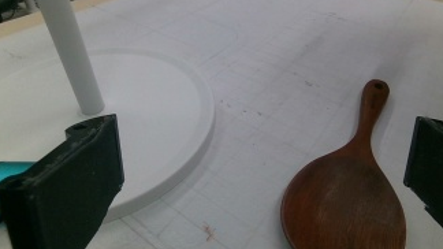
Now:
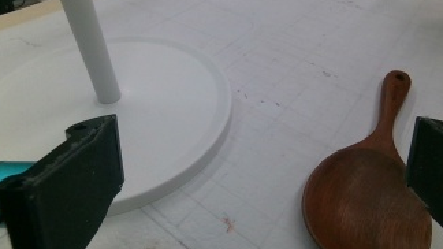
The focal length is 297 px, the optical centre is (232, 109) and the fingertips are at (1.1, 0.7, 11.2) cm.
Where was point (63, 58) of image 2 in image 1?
[47, 69]
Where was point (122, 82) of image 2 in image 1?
[105, 93]
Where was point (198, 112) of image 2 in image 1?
[181, 122]
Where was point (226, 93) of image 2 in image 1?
[209, 103]
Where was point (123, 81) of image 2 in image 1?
[107, 92]
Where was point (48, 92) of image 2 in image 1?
[31, 103]
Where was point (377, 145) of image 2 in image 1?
[355, 152]
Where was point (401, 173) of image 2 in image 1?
[378, 178]
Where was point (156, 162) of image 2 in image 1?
[138, 172]
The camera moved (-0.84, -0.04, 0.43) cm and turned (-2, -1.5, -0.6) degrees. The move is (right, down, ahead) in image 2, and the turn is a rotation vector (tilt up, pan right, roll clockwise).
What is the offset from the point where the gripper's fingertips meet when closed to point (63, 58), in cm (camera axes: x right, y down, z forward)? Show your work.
Match in image 1: (47, 69)
Lens distortion: small
With the camera's turn undone = (47, 69) rotated by (2, 1.5, 0.6) degrees = (57, 57)
Parallax in x = 57 − 63 = -6 px, too small to triangulate
Estimated depth ≈ 28.9 cm
Right of the camera ≈ -16.6 cm
Down from the camera ≈ -5.1 cm
Offset = (right, down, depth) − fingertips = (-16.6, -5.1, 28.9) − (1.1, 0.7, 11.2) = (-17.7, -5.8, 17.7) cm
Would closing now pinch that exact spot? no
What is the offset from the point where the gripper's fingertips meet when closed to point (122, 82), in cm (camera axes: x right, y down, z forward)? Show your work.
Match in image 1: (105, 93)
Lens distortion: small
With the camera's turn undone = (105, 93) rotated by (2, 1.5, 0.6) degrees = (114, 82)
Parallax in x = 114 − 122 = -8 px, too small to triangulate
Estimated depth ≈ 26.6 cm
Right of the camera = (x − centre x) × depth / focal length = (122 − 232) × 26.6 / 297 = -9.9 cm
Down from the camera = (y − centre y) × depth / focal length = (82 − 109) × 26.6 / 297 = -2.4 cm
Offset = (right, down, depth) − fingertips = (-9.9, -2.4, 26.6) − (1.1, 0.7, 11.2) = (-11.0, -3.1, 15.4) cm
Would closing now pinch that exact spot? no
